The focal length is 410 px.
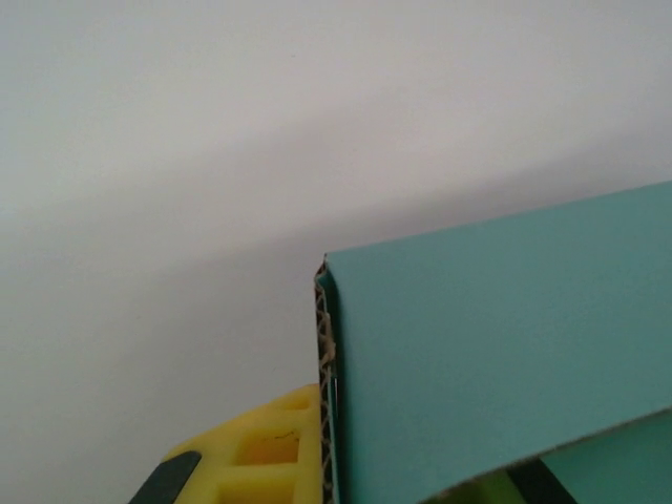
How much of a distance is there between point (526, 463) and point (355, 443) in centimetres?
2.6

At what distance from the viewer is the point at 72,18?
0.813 feet

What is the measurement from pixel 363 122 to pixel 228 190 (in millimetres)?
82

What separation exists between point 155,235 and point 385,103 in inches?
5.47

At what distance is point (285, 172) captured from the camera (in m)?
0.20

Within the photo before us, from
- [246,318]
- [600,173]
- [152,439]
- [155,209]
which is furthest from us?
[600,173]

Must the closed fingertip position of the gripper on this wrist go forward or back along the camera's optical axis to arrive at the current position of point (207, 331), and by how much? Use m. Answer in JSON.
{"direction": "forward", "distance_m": 0.063}

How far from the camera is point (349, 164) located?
0.20 metres

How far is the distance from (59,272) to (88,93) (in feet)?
0.35

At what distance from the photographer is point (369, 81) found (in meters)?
0.23

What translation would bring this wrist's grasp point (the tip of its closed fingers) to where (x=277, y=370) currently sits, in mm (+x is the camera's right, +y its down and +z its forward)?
(-22, 9, 57)

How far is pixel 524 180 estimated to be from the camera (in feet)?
0.67

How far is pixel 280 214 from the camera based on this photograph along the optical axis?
0.608 feet

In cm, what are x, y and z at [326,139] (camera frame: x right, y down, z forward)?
(-0.3, -5.8, 21.1)

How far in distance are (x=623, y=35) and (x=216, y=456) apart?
1.156ft

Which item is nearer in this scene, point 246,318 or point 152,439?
point 152,439

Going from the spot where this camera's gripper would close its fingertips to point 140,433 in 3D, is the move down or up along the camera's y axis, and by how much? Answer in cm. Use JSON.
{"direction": "down", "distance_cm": 2.6}

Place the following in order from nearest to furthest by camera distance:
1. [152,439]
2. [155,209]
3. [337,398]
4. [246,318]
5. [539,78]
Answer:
[337,398]
[152,439]
[246,318]
[155,209]
[539,78]

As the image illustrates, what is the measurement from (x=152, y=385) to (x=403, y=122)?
17.3 cm

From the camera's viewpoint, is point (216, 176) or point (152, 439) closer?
point (152, 439)

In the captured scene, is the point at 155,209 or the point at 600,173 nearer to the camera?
the point at 155,209

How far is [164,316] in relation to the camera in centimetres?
15.8

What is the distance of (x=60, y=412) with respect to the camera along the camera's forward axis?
5.45 inches

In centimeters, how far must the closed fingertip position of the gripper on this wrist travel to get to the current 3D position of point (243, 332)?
7.3

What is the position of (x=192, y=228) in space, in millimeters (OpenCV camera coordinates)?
(-61, -10, 179)

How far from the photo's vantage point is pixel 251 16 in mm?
261

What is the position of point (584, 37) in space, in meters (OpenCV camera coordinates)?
(0.169, -0.144, 0.273)
